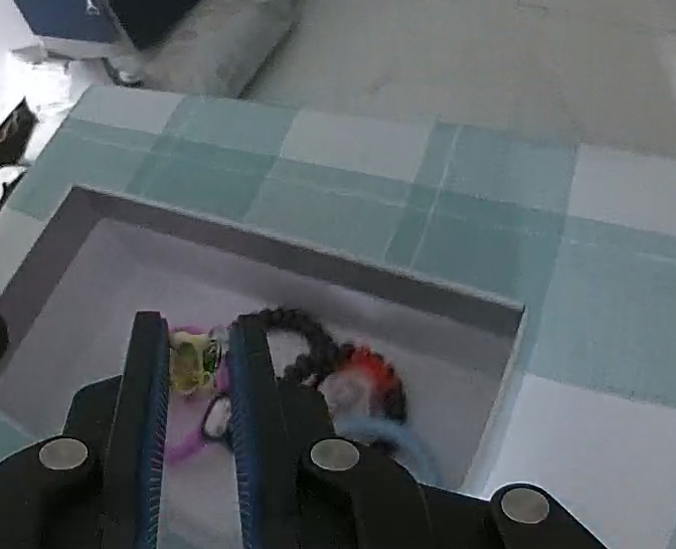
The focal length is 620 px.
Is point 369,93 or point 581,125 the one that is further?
point 369,93

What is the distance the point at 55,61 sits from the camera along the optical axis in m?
0.895

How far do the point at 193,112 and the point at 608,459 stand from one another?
26.8cm

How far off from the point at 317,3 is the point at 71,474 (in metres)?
1.087

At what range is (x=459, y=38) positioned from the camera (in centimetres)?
92.6

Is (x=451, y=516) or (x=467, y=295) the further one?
(x=467, y=295)

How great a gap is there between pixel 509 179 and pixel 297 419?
200 millimetres

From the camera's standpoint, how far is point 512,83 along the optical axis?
2.817 feet

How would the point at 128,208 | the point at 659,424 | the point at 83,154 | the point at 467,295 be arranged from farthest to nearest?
the point at 83,154 > the point at 128,208 > the point at 659,424 > the point at 467,295

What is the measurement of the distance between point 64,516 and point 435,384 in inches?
6.83

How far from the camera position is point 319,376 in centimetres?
23.0

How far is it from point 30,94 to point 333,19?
0.534 meters

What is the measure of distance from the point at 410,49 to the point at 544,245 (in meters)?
0.762

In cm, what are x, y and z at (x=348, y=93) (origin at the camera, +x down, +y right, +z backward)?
(-27.0, 2.0, -91.0)

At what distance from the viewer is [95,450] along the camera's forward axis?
7.8 centimetres

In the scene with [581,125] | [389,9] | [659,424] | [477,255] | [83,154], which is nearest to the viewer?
[659,424]

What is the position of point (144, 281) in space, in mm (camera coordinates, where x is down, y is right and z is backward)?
(4, -89, -277)

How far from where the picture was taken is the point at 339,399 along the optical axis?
0.706 ft

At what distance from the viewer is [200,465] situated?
0.753 feet

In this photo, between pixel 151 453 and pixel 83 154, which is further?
pixel 83 154

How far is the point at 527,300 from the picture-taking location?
24.0cm

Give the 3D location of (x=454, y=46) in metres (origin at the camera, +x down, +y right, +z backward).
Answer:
(-0.346, 0.193, -0.920)

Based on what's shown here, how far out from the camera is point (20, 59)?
899 millimetres
